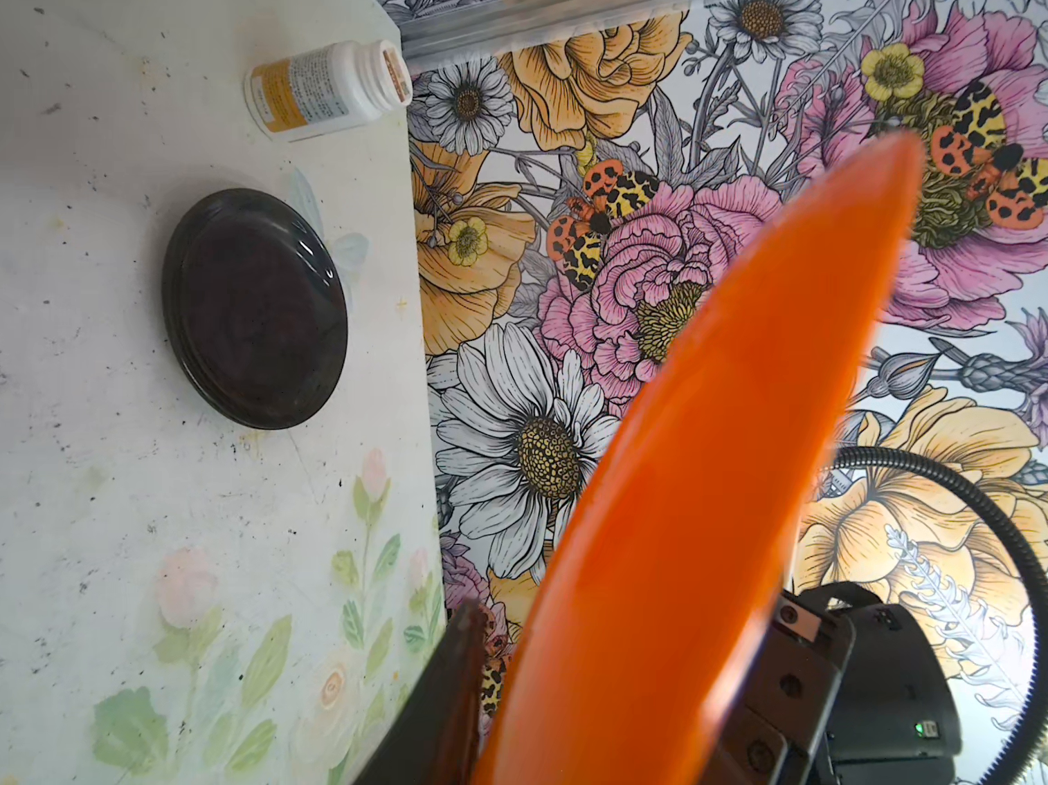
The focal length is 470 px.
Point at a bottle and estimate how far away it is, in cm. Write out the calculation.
Pixel: (329, 90)
Opposite edges: (251, 112), (405, 67)
Apparent size = sqrt((405 - 251)**2 + (112 - 67)**2) = 160 px
Real size ~ 11.4 cm
Distance = focal length * real size / apparent size = 470 * 11.4 / 160 = 33.5 cm
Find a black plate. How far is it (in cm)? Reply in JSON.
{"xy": [251, 285], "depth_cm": 31.5}
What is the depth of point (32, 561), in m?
0.202
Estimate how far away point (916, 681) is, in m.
0.197
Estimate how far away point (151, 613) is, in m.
0.245
